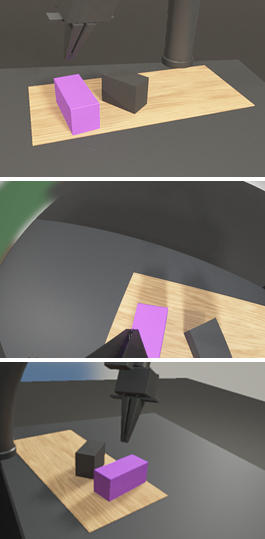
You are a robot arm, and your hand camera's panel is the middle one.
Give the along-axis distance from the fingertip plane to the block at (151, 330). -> Roughly 6.0 cm.
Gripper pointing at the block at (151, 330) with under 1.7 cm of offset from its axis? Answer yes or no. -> No
